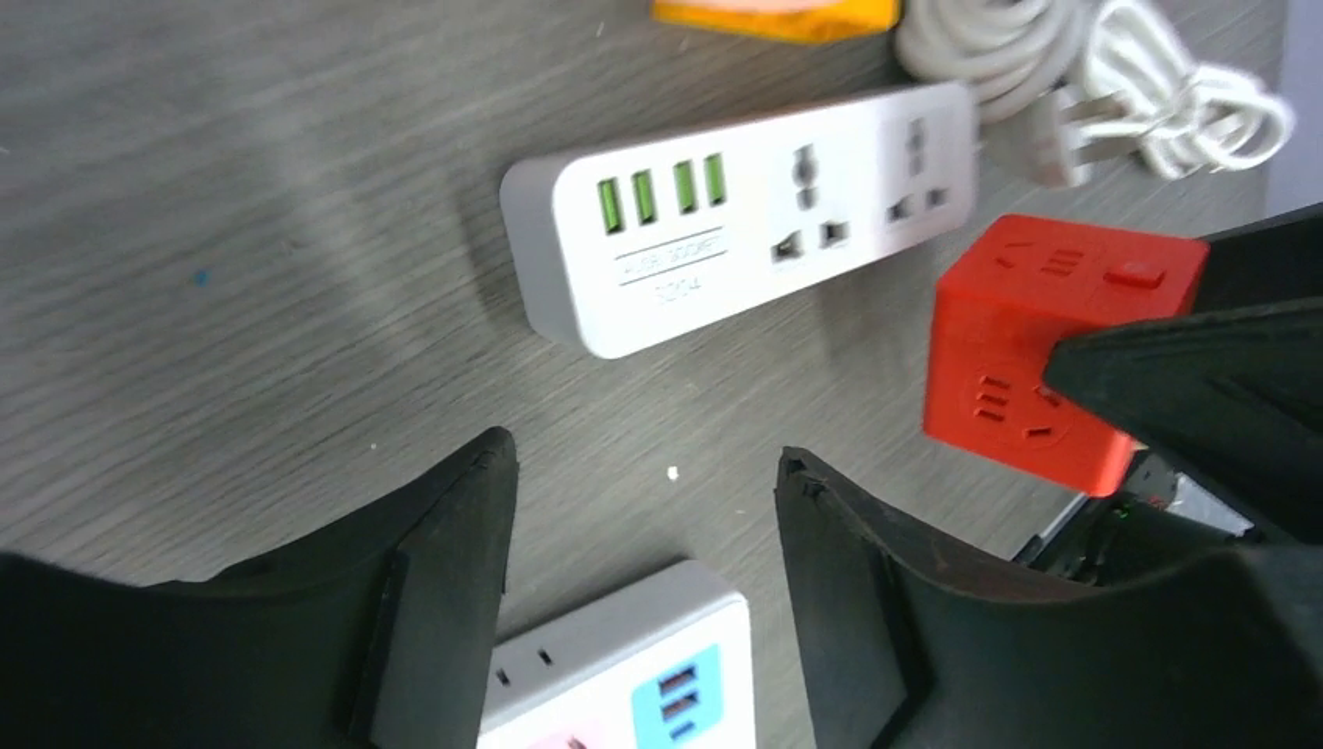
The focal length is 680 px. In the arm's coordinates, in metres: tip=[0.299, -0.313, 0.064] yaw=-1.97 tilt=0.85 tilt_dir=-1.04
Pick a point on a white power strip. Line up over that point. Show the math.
White power strip: at (626, 678)
Going straight down, the gripper lands at: (543, 404)
Error right in the image ≈ 0.011 m
Error up in the image ≈ -0.078 m
Image right, in the arm's axes = (cos(yaw), sin(yaw)) = (cos(-1.97), sin(-1.97)) = (-0.389, -0.921)
Image up, in the arm's axes = (-sin(yaw), cos(yaw)) = (0.921, -0.389)
Move = error right * image right + error up * image up = 0.011 * (-0.389, -0.921) + (-0.078) * (0.921, -0.389) = (-0.076, 0.020) m
Goal = tip + move = (0.299, -0.313) + (-0.076, 0.020) = (0.223, -0.293) m
Distance to move = sqrt((-0.076)^2 + 0.020^2) = 0.079 m
Lined up already (within 0.02 m)? 0.079 >= 0.02, so no
